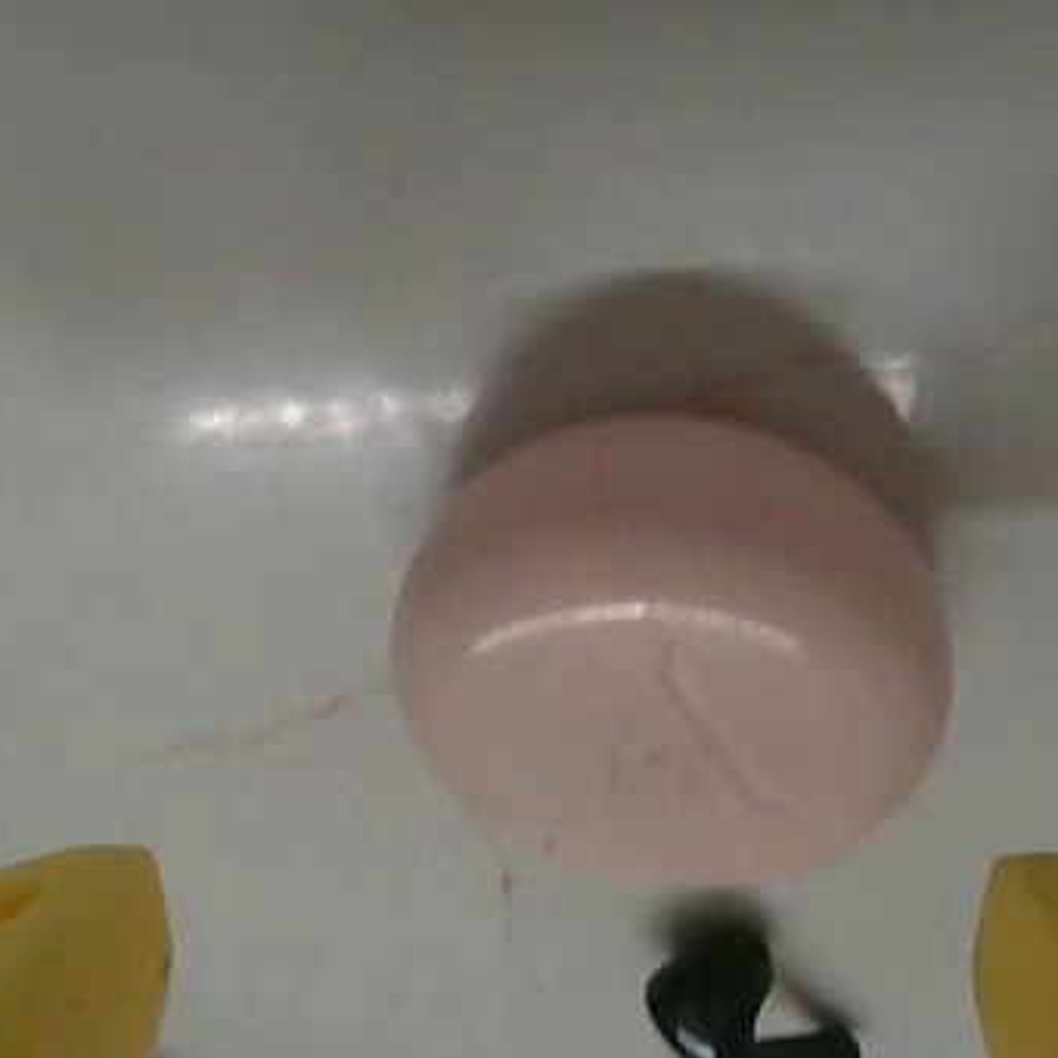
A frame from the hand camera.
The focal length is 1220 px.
Input: Toward the pale pink round charging case at column 674, row 634, does the tiny black earbud at column 702, row 1000 need to move up or down in the image?
Output: Up.
Input: Which way, closer to the camera or farther from it, must the tiny black earbud at column 702, row 1000 be carried to arrive at the pale pink round charging case at column 674, row 634?
Output: Closer.
Input: Centring the tiny black earbud at column 702, row 1000 horizontally in the frame: does it need to travel right or left?
Output: Left.
